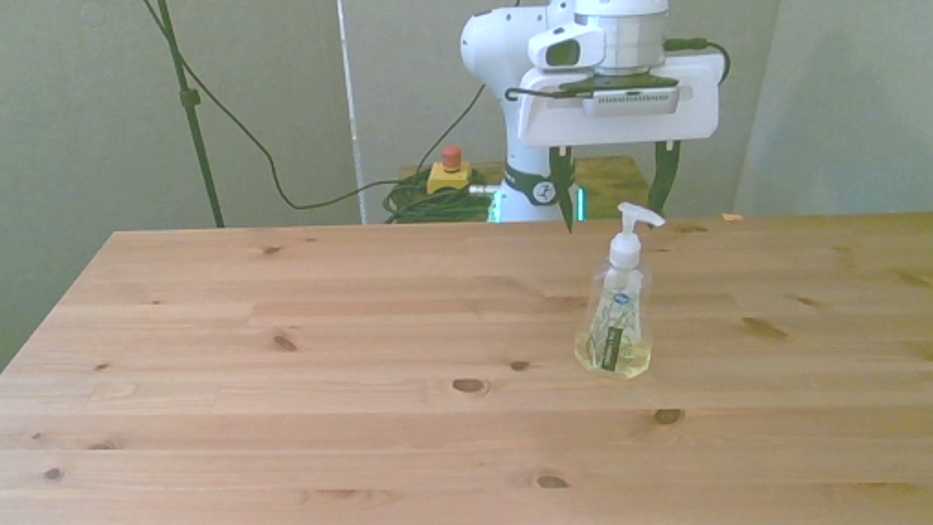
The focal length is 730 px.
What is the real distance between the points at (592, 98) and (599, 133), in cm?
3.5
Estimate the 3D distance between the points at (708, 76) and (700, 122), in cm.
4.4
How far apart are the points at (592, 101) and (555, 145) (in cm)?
5.6
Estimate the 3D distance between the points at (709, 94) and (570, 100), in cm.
13.3
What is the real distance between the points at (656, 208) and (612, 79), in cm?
15.2
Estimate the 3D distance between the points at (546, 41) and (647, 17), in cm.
9.4
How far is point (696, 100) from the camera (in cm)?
70.3
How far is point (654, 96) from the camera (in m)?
0.704
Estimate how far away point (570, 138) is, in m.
0.722
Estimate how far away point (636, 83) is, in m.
0.686
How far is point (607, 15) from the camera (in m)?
0.650
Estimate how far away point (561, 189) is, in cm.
75.4
